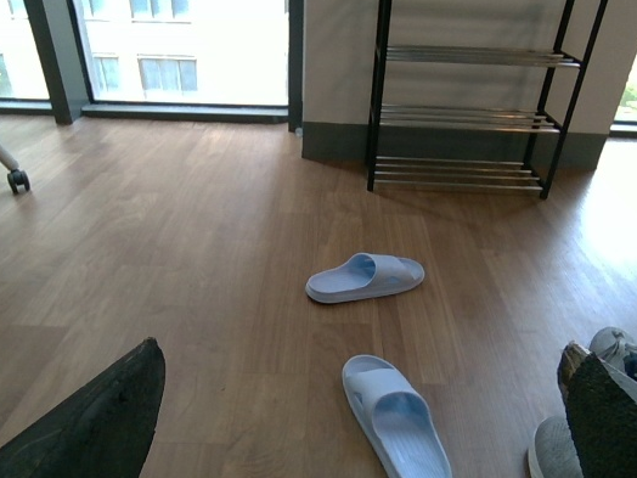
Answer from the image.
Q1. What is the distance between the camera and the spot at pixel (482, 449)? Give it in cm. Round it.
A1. 65cm

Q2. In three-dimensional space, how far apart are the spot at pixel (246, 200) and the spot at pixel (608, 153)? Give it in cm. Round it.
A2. 121cm

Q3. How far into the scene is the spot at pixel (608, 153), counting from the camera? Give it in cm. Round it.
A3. 161cm

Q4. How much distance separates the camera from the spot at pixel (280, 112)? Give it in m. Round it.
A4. 1.83m

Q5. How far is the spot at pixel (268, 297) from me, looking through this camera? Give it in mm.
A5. 916mm

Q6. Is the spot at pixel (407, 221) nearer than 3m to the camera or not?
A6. yes

